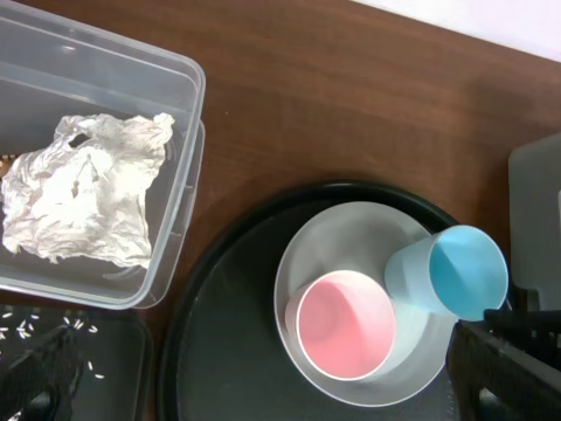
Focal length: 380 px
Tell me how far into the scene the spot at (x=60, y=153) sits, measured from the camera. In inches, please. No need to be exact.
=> 11 in.
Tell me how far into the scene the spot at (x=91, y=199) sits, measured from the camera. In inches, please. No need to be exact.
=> 11 in.
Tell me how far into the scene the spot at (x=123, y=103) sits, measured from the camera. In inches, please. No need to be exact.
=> 14 in.
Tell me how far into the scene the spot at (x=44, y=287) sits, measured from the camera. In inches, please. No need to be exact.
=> 12 in.
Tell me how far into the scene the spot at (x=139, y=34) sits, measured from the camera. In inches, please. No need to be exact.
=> 15 in.
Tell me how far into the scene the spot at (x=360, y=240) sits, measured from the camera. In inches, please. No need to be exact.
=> 15 in.
